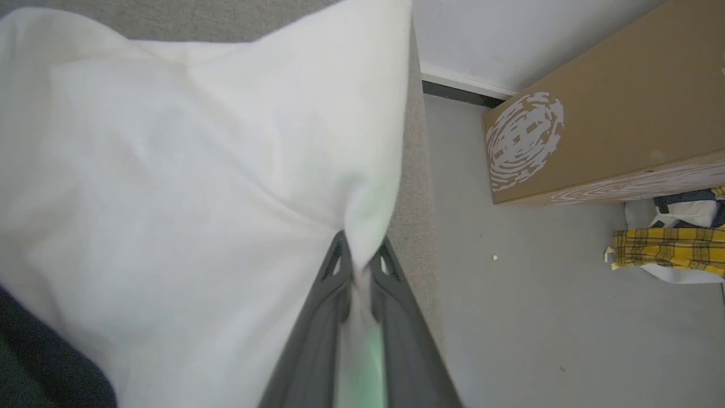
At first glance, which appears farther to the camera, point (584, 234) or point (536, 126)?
point (584, 234)

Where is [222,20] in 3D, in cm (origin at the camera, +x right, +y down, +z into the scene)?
(-8.5, -11.1, 16.7)

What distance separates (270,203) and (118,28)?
0.127 meters

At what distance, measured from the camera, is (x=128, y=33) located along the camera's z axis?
0.466 ft

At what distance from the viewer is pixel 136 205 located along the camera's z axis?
0.119 m

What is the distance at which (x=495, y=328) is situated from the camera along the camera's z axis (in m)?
0.625

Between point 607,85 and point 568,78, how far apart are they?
0.080 m

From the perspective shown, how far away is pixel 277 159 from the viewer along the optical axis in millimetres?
129

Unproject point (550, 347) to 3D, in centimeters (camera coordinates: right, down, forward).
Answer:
(47.5, 36.6, 67.8)

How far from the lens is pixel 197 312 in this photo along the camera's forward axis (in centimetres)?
12.1

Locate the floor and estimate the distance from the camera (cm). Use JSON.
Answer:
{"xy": [538, 295], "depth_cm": 69.2}

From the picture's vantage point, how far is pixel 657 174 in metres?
0.439

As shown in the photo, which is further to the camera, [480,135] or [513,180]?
[480,135]

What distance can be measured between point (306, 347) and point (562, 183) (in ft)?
2.101

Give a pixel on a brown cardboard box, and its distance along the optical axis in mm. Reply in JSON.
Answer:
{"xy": [600, 102], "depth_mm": 482}

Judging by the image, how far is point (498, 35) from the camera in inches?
20.91

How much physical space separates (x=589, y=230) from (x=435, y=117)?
600 millimetres

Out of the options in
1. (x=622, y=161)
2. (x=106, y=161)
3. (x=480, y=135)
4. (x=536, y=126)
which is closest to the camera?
(x=106, y=161)

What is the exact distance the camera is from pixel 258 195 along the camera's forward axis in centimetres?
13.0
